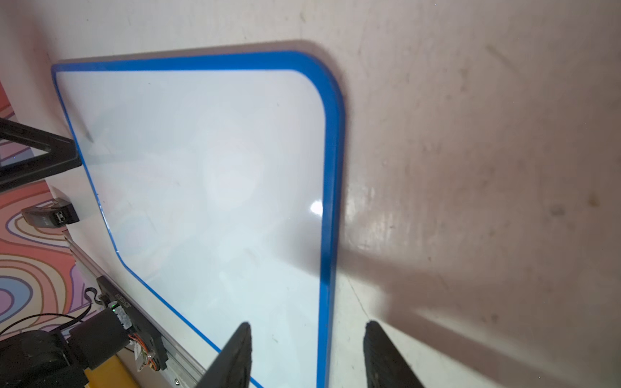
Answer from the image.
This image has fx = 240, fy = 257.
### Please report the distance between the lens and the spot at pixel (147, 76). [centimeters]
14.1 centimeters

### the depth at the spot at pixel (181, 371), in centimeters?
32.3 centimeters

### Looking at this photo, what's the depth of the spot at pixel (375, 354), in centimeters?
8.1 centimeters

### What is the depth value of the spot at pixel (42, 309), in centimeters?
53.3 centimeters

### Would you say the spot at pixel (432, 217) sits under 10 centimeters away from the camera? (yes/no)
yes

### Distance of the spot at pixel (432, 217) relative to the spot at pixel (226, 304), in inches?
6.4 inches

